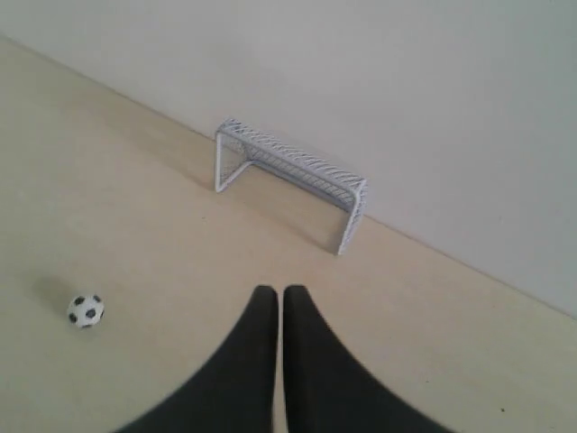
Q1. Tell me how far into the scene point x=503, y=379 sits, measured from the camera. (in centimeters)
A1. 50.0

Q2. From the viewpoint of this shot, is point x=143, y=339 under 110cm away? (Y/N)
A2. Y

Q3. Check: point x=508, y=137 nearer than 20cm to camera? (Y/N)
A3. N

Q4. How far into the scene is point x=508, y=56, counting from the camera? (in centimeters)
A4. 42.3

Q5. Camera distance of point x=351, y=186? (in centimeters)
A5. 50.3

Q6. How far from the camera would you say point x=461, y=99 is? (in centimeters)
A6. 47.2

